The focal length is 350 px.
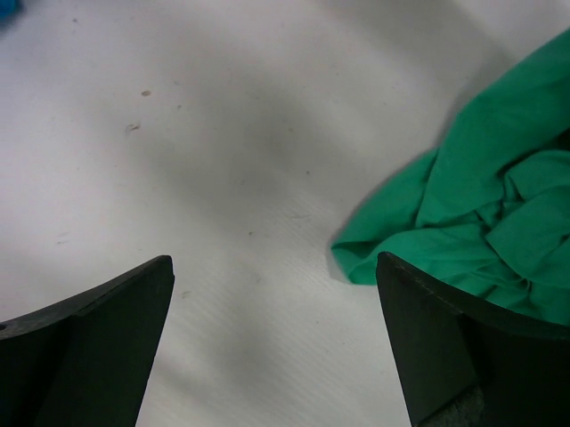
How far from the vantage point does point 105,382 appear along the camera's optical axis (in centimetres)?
9.3

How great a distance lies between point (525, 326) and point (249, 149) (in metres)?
0.216

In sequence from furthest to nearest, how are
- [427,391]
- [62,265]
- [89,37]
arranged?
[89,37] > [62,265] > [427,391]

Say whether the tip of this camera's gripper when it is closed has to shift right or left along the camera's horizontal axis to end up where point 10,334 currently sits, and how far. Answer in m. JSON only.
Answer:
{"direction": "left", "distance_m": 0.049}

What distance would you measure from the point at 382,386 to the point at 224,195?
18.0 cm

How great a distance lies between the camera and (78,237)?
225mm

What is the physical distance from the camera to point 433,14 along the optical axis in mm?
316

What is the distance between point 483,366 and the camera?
6.8 cm

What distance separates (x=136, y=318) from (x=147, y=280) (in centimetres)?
1.4

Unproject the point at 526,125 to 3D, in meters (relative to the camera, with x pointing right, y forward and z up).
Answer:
(0.203, 0.294, 0.076)

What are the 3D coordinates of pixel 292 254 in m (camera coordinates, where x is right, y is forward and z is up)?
(0.004, 0.254, -0.028)

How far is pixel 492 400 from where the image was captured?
66mm

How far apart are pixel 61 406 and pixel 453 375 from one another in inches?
3.44

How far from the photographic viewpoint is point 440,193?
0.270 m

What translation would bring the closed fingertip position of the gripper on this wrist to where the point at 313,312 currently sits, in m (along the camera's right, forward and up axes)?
(0.025, 0.103, -0.050)

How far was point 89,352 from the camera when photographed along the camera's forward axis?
0.086 meters

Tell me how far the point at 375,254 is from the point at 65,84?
242 mm

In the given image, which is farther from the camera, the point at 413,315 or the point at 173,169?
the point at 173,169

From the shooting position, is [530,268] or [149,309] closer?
[149,309]

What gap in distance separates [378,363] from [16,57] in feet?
1.076

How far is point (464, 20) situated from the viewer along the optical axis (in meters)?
0.323

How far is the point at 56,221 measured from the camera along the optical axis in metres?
0.223

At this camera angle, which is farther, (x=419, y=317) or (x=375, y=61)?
(x=375, y=61)

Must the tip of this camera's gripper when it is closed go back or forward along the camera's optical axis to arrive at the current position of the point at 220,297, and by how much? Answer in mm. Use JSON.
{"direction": "forward", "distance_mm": 90}

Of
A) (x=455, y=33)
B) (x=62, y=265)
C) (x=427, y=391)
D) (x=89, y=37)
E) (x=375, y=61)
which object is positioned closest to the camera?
(x=427, y=391)

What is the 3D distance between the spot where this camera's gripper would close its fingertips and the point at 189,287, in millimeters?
109

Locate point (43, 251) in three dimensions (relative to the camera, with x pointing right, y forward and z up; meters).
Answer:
(-0.153, 0.219, -0.022)
